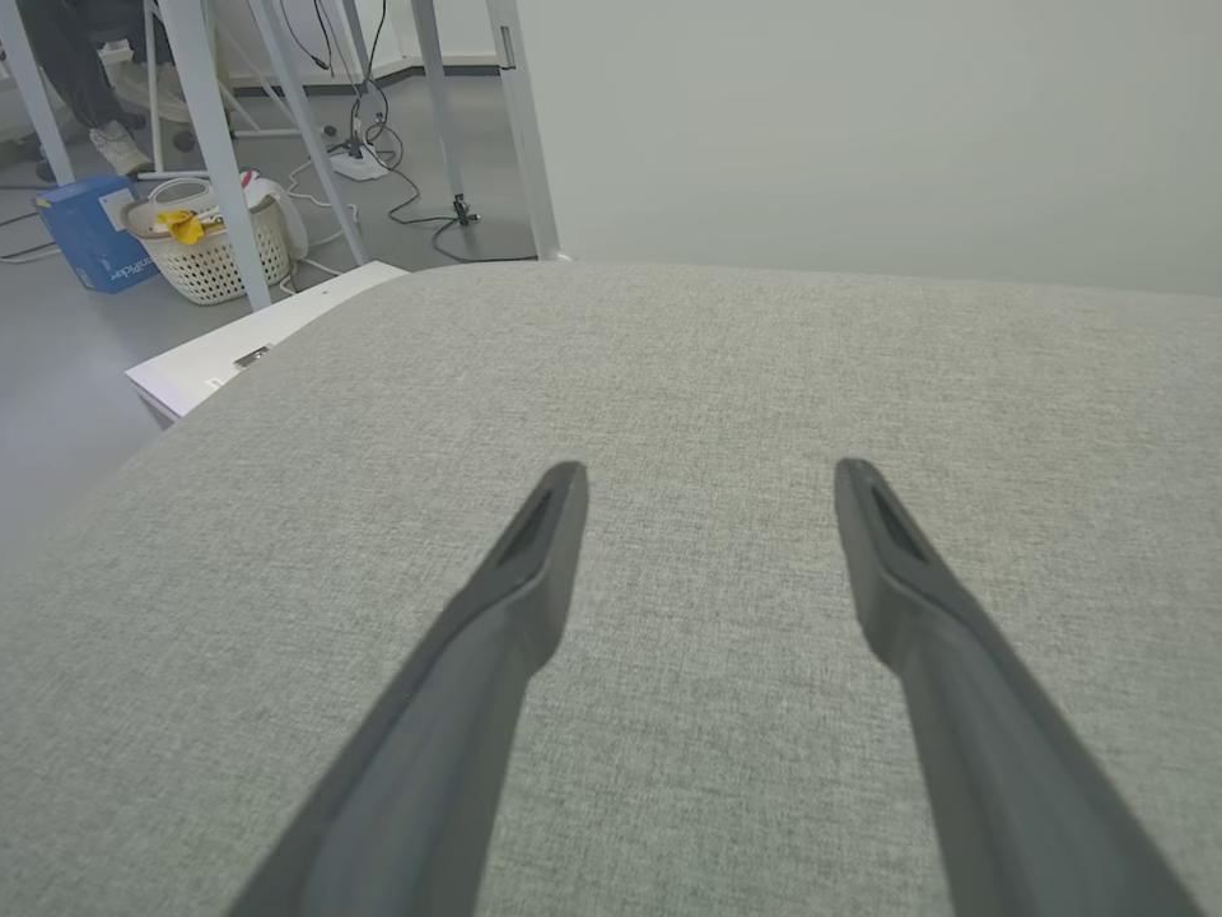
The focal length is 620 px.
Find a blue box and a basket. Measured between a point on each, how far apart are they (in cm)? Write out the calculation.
Blue box: at (79, 208), depth ~ 99.2 cm
Basket: at (197, 265), depth ~ 96.8 cm
Offset in the image plane ~ 26.4 cm
Depth offset = 99.2 - 96.8 = 2.4 cm
Distance = sqrt(offset in the image plane**2 + depth offset**2) = sqrt(26.4**2 + 2.4**2) = 26.5 cm
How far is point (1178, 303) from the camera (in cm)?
30.5
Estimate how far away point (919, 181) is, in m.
0.49
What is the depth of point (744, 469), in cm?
20.7
